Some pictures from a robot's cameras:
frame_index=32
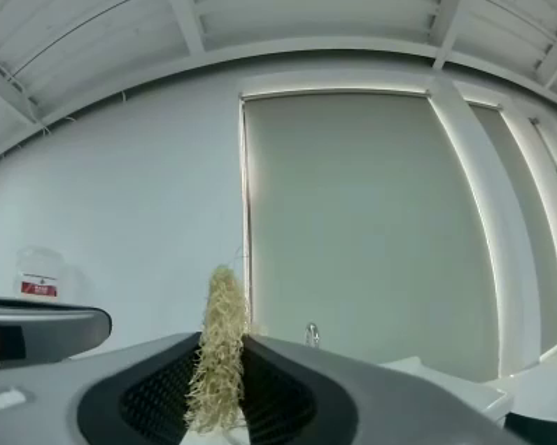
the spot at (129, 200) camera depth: 100.5 cm
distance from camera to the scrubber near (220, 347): 8.4 cm
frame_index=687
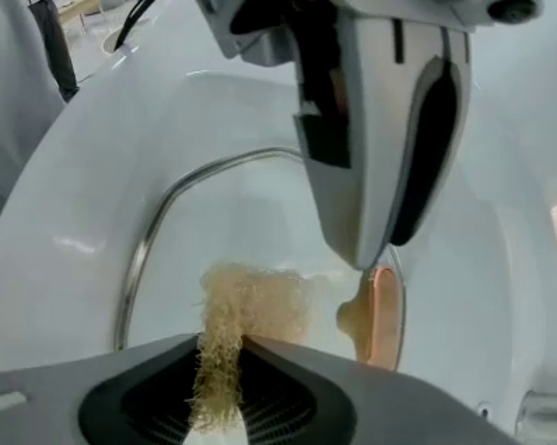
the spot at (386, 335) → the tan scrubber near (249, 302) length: 9.1 cm
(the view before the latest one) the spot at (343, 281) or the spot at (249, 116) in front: The spot at (343, 281)
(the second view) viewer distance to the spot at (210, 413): 7.2 cm
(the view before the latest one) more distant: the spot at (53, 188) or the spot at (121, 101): The spot at (121, 101)
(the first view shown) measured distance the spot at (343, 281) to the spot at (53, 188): 208.0 cm
